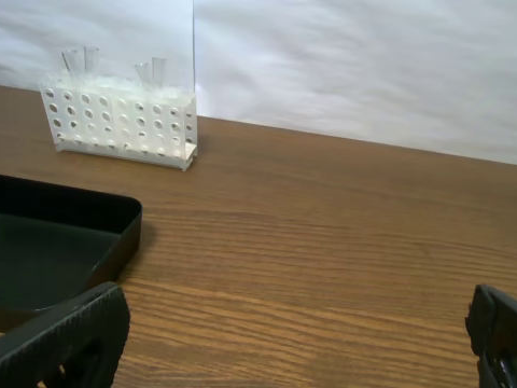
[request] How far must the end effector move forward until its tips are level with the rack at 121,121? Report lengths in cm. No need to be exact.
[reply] 36 cm
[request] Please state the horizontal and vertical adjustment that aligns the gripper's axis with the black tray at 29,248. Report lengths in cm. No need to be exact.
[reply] Left 25 cm and down 12 cm
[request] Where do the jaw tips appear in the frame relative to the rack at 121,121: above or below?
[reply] Below
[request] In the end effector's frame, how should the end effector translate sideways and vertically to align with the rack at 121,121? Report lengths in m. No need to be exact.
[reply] Left 0.23 m and down 0.05 m
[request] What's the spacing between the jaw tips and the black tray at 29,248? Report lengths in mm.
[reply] 328 mm
